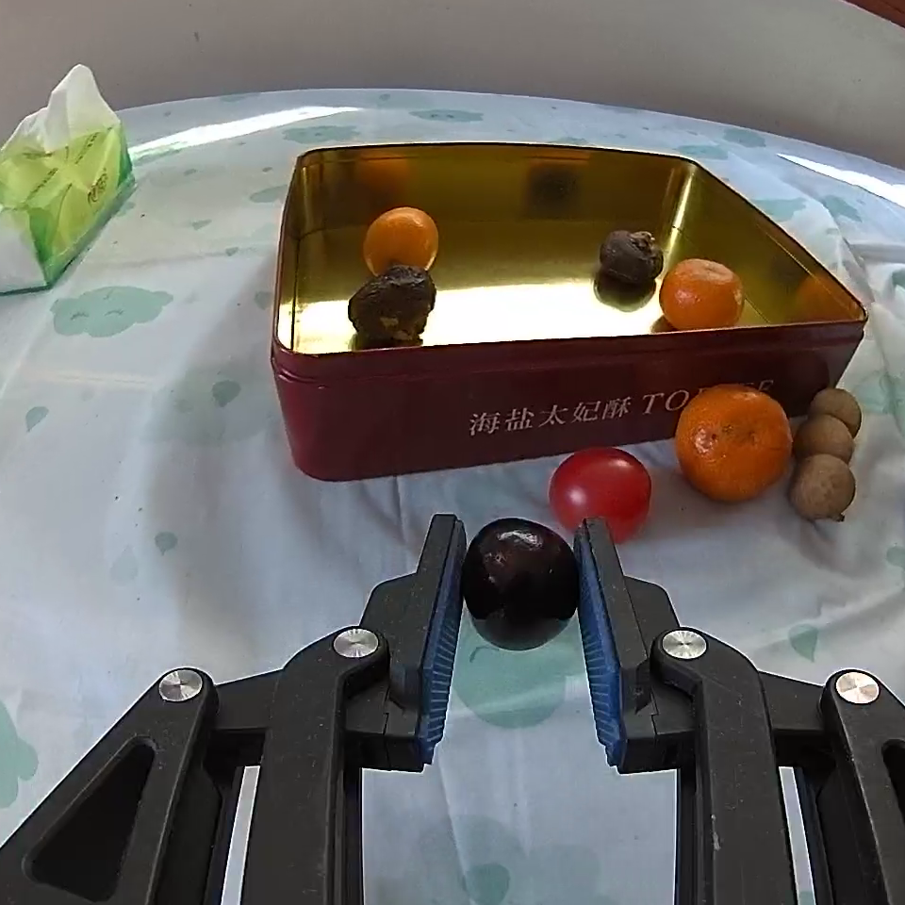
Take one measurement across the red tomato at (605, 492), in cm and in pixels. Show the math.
Physical span ≈ 3.0 cm
Opposite edges: (550, 481), (650, 501)
Apparent span = √((650 - 550)² + (501 - 481)²) = 102 px
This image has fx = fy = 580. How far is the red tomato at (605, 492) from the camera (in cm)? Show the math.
Depth = focal length · physical span / apparent span = 580 · 3.0 / 102 = 17.1 cm
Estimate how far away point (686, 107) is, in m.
0.70
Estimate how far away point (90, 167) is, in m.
0.27
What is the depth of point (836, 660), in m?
0.15
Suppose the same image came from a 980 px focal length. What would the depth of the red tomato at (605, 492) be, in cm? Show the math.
Depth = focal length · physical span / apparent span = 980 · 3.0 / 102 = 28.8 cm
